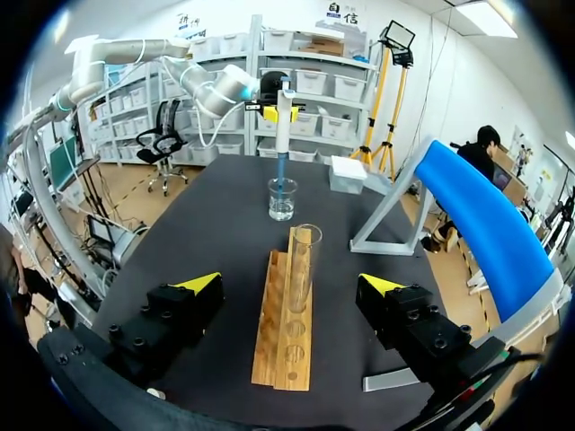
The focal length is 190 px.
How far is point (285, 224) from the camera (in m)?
0.44
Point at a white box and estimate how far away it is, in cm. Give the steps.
Location: (346, 175)
Edge pixels: (329, 172), (366, 178)
Span in pixels = √((366 − 329)² + (178 − 172)²) = 37 px
Physical span ≈ 11.2 cm
Distance = focal length × physical span / span in pixels = 190 × 11.2 / 37 = 57.5 cm
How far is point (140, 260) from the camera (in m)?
0.30
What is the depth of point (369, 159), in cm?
163.6
